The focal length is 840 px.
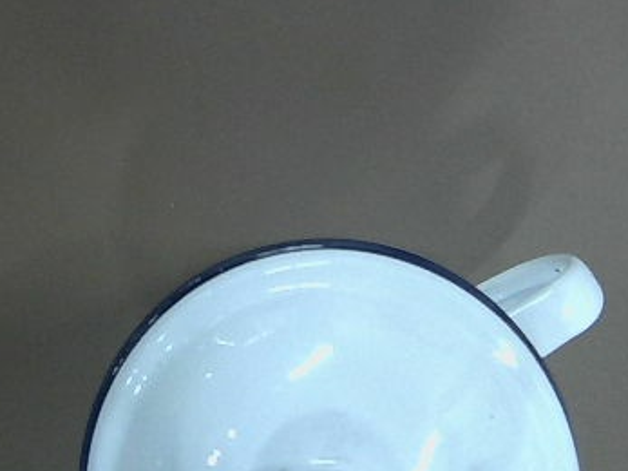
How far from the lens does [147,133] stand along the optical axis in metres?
0.286

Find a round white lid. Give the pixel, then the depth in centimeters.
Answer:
[333,421], 17.7 centimeters

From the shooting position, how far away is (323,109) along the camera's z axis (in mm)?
286

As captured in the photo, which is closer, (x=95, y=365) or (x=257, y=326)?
(x=257, y=326)

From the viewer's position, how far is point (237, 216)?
0.287 metres

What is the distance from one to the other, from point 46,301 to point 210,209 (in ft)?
0.215

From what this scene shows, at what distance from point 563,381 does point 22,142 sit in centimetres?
20.1

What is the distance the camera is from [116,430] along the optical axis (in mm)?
182

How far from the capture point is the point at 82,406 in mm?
290

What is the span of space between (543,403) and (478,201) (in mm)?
113

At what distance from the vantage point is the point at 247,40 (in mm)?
284

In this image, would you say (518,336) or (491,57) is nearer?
(518,336)

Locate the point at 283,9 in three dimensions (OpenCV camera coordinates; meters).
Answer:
(-0.010, -0.078, 0.284)

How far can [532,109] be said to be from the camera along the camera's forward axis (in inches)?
11.28

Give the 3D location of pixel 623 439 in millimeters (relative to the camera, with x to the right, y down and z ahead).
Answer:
(102, 67, 292)

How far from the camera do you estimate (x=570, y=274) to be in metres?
0.232

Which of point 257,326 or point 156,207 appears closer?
point 257,326

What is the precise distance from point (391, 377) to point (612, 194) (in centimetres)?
14.4
